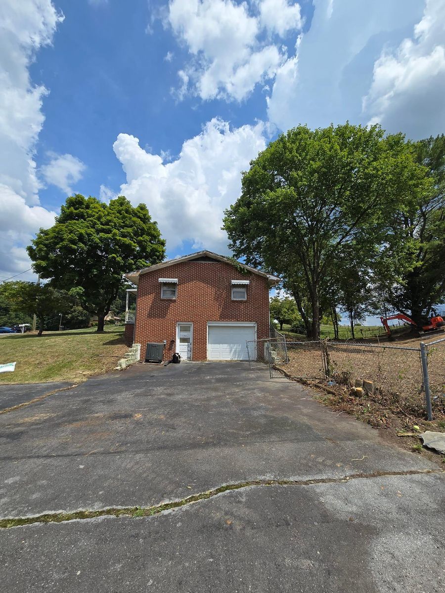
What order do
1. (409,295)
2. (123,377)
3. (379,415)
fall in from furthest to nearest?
(409,295)
(123,377)
(379,415)

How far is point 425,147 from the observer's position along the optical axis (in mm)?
22750

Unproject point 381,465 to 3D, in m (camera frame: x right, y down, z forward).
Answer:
(2.11, 2.24, 3.25)

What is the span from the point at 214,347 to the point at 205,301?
8.85 feet

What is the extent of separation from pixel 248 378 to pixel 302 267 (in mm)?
15417

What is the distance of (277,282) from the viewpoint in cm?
1675

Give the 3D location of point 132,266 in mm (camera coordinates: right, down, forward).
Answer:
(-7666, -2598, 20953)

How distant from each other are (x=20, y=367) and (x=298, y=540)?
41.5ft

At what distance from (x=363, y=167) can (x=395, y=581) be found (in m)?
18.1

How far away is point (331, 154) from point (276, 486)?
55.3 feet

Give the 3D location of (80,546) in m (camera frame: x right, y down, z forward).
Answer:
(-1.21, 2.13, 2.09)

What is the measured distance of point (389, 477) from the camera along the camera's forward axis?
2.99 metres

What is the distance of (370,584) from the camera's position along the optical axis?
1744 mm

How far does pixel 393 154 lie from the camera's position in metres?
16.0

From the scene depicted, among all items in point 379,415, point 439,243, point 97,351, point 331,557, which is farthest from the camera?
point 439,243

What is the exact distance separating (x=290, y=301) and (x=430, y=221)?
17826 mm

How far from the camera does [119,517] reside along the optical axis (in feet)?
7.83

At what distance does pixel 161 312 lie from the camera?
558 inches

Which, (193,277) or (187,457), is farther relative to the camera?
(193,277)

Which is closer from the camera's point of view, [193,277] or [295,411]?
[295,411]

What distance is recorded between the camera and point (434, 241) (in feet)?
69.6

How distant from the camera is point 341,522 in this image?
230 centimetres

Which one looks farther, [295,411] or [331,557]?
[295,411]
